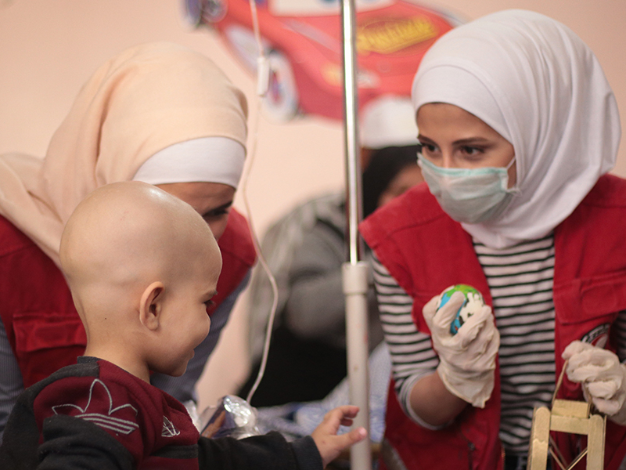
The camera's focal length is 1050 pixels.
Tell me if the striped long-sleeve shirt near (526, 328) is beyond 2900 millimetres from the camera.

no

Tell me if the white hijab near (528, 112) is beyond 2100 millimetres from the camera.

no

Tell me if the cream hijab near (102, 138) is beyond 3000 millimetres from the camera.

no

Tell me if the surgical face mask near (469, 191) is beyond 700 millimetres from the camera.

yes

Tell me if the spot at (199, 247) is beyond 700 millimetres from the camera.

yes

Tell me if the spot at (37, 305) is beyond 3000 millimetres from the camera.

no

